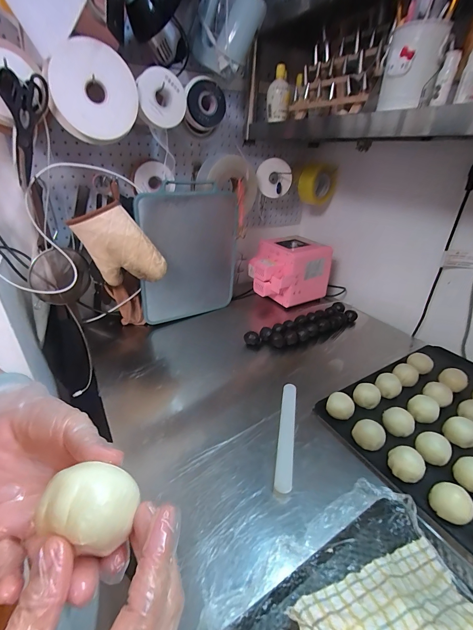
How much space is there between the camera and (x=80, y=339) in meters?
0.84

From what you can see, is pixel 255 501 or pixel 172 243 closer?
pixel 255 501

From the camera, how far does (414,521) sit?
0.41m

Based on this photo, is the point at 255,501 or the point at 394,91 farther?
the point at 394,91

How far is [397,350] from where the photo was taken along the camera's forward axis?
2.590 feet

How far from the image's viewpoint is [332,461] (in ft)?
1.62

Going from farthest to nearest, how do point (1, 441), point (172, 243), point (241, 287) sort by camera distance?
point (241, 287), point (172, 243), point (1, 441)

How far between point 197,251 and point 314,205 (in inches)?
18.13

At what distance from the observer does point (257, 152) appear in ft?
3.14

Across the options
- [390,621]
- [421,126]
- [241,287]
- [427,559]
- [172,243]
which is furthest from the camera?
[241,287]

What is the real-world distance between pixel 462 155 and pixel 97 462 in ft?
3.00

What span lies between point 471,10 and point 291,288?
63.5 centimetres

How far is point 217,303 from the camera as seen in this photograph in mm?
931

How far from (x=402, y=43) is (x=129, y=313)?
2.625ft

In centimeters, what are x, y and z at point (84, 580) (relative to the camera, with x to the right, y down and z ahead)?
(-7.2, 12.5, 13.9)

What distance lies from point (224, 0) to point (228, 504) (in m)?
1.09

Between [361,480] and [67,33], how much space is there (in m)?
0.90

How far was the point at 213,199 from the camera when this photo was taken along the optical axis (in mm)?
768

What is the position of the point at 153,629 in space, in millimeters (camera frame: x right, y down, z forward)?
(-33, 124, 117)

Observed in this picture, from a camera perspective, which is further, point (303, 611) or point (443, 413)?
point (443, 413)

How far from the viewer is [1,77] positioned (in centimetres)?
53.2

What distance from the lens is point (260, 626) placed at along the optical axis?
303mm

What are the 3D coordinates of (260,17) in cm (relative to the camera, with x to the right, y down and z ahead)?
(5.5, -68.0, 67.7)
